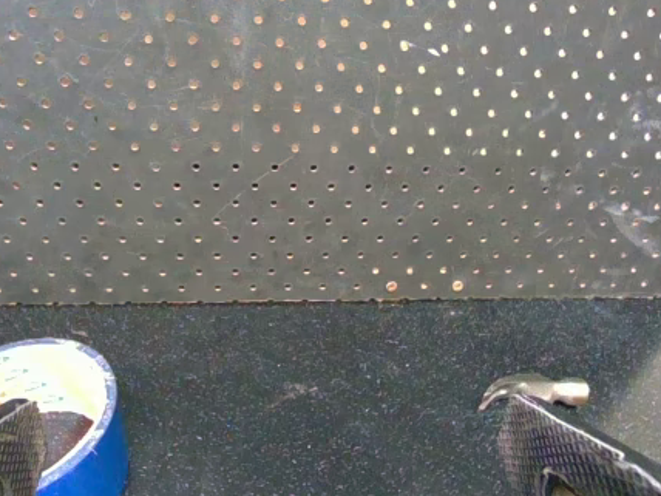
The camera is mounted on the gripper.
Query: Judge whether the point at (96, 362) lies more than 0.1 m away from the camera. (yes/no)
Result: yes
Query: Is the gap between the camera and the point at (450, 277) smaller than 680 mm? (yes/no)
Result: yes
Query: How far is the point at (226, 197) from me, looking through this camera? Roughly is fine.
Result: 33 cm
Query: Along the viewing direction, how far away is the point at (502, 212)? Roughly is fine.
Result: 37 cm
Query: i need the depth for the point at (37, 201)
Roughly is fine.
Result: 31 cm
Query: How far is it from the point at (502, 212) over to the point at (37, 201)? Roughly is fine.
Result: 32 cm
